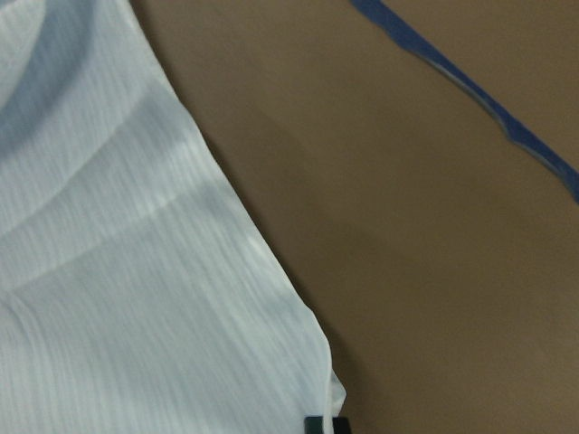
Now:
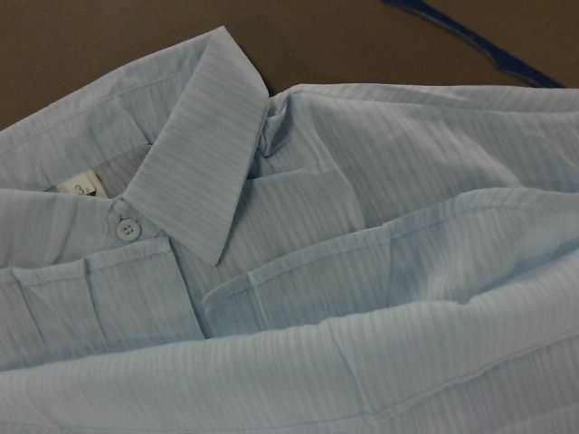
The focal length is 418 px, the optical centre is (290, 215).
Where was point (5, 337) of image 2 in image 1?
out of view
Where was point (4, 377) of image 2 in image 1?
out of view
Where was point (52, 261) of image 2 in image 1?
out of view
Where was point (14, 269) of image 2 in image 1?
out of view
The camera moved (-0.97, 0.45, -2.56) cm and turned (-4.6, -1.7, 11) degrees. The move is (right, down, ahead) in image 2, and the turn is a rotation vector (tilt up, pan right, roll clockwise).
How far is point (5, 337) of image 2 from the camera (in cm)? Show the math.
Match in image 1: out of view, so can't triangulate
Estimated depth: about 25.6 cm
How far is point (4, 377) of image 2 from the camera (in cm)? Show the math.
Match in image 1: out of view, so can't triangulate
Estimated depth: about 25.9 cm
